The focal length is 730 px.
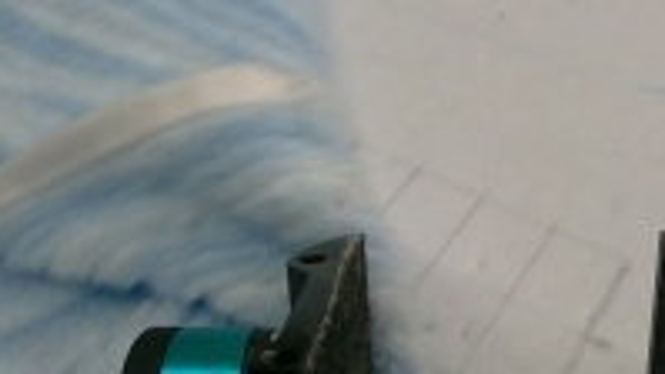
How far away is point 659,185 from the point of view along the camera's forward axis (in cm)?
17.7

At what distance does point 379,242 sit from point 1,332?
8.0 cm

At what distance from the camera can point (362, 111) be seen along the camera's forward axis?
20.7 cm

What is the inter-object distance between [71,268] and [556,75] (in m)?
0.139

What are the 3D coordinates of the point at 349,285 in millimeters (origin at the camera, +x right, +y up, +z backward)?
(2, -13, -96)

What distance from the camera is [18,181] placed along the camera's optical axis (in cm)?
17.1

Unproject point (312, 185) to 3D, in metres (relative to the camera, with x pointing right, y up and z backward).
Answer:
(-0.004, 0.000, -0.149)

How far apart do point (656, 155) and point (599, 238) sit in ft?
0.113

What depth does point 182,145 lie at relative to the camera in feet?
0.509

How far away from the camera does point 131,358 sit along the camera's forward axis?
8.2 centimetres

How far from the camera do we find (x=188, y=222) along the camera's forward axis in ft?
0.525

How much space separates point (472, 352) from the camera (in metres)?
0.151

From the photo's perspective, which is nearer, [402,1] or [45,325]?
[45,325]

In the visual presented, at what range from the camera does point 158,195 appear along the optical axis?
6.36 inches

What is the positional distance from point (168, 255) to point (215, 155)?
0.025 meters

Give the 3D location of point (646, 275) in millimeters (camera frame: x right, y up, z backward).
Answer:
(73, -20, -159)

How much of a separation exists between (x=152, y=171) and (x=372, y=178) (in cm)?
5.6

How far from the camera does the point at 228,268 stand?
15.7 centimetres
